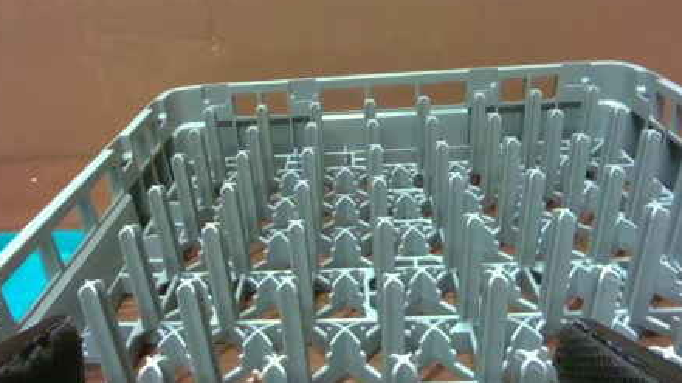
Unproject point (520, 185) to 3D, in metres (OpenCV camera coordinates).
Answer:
(0.156, -0.006, 0.448)

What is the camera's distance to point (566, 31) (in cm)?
56.5

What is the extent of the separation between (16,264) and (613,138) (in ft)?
1.721

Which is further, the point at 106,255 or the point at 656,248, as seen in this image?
the point at 106,255

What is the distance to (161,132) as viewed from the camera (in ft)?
1.624

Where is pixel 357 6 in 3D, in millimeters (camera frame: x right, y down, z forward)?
(18, -206, 551)

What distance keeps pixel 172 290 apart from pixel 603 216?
12.70 inches

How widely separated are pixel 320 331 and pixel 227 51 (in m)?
0.371

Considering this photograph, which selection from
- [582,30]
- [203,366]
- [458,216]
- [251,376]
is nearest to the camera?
[203,366]

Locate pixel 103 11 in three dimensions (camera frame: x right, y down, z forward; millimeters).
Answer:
(-273, -206, 552)

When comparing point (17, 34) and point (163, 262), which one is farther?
point (17, 34)

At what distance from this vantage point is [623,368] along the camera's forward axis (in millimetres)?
79

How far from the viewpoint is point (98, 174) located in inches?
14.52

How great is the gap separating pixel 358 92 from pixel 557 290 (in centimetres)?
31.8

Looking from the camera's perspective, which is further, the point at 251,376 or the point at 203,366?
the point at 251,376

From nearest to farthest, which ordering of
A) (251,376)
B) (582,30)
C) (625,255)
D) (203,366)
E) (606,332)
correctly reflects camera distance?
1. (606,332)
2. (203,366)
3. (251,376)
4. (625,255)
5. (582,30)

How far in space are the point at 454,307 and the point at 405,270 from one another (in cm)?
4.3

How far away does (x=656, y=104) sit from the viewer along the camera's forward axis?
465mm

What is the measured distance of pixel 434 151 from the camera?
0.473m

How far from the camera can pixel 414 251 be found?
0.411 metres

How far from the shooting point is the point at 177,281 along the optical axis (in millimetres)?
378

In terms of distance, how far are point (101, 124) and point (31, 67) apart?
10.4 centimetres

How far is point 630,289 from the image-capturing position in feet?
1.113
